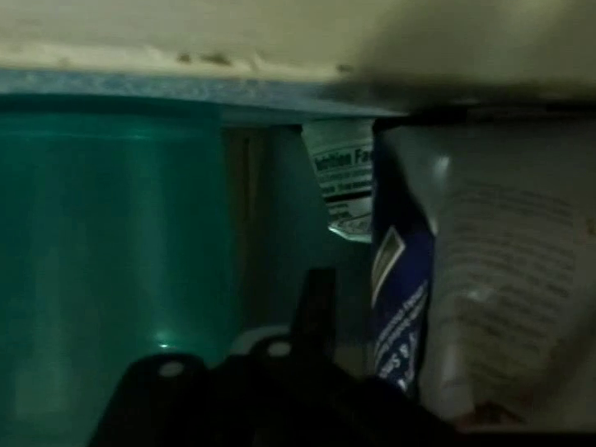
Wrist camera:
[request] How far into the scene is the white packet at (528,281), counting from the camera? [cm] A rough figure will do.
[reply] Approximately 13 centimeters.
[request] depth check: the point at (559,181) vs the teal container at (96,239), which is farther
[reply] The teal container at (96,239).
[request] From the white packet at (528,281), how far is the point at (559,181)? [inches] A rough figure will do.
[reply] Approximately 1 inch.
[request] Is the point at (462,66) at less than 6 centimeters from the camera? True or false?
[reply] False.
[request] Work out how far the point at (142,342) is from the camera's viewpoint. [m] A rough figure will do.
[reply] Approximately 0.17 meters.
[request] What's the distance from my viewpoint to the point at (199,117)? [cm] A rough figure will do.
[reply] Approximately 18 centimeters.
